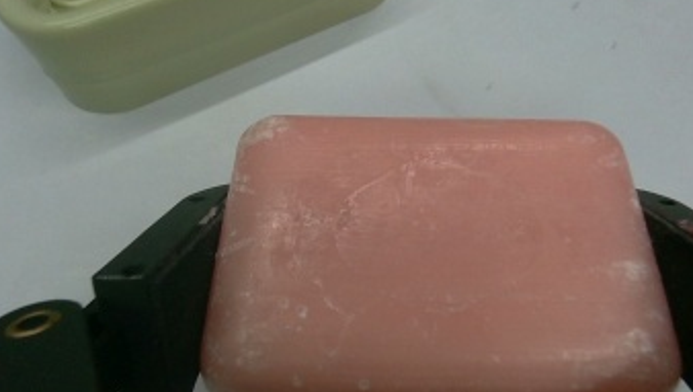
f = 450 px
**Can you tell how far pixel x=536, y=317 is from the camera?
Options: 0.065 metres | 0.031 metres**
0.065 metres

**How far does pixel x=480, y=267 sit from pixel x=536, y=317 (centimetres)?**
1.1 centimetres.

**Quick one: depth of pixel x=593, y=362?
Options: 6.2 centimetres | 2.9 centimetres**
6.2 centimetres

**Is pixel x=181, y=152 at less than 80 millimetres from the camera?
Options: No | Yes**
No

